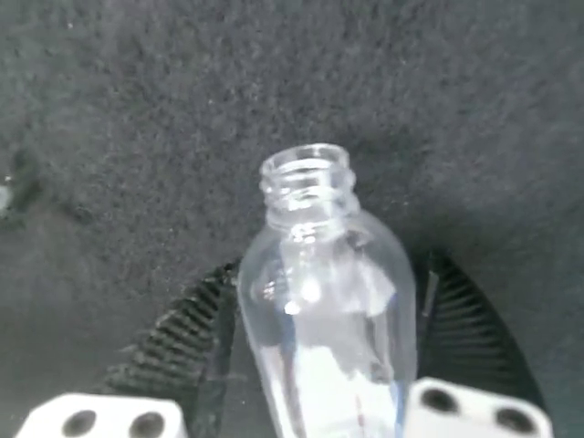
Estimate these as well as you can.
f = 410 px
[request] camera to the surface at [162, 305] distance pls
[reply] ~141 millimeters
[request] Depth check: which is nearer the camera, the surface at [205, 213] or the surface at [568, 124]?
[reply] The surface at [568, 124]
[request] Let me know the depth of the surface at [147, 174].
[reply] ~118 millimeters
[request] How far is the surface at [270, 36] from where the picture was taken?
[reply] ~96 millimeters
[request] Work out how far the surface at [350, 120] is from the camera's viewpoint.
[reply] ~102 millimeters
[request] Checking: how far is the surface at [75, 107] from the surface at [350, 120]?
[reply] ~73 millimeters
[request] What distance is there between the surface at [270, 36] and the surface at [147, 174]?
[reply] ~52 millimeters
